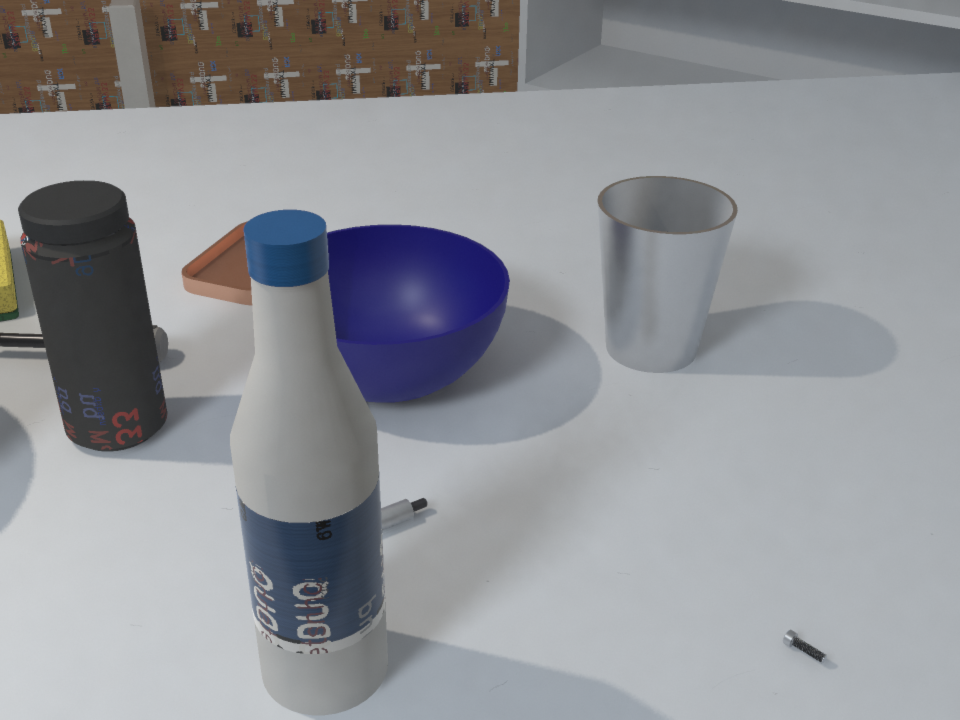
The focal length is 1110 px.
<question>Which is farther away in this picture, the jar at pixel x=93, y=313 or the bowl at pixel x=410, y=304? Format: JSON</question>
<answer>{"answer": "bowl"}</answer>
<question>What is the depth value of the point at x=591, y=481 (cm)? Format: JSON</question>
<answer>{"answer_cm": 65.2}</answer>
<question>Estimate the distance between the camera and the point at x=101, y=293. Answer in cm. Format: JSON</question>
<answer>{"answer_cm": 61.1}</answer>
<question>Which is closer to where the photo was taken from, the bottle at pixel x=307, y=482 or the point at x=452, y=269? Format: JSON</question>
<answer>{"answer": "bottle at pixel x=307, y=482"}</answer>
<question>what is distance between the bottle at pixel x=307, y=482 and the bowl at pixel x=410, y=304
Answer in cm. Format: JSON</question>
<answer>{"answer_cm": 36.1}</answer>
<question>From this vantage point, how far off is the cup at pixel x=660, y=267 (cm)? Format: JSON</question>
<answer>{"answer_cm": 69.7}</answer>
